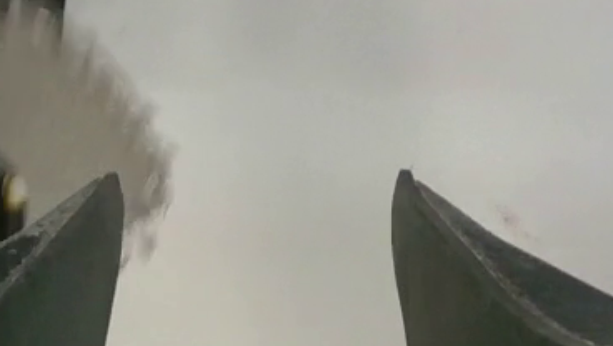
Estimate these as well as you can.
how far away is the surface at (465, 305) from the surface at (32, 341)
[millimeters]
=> Around 57 mm.
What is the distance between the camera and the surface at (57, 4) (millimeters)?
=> The camera is 597 mm from the surface at (57, 4).
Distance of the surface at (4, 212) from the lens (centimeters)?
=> About 52.8 cm.
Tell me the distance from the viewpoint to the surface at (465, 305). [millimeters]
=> Roughly 100 mm from the viewpoint.
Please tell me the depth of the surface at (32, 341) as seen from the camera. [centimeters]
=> It's roughly 9.0 cm from the lens.
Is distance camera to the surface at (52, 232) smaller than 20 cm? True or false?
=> true
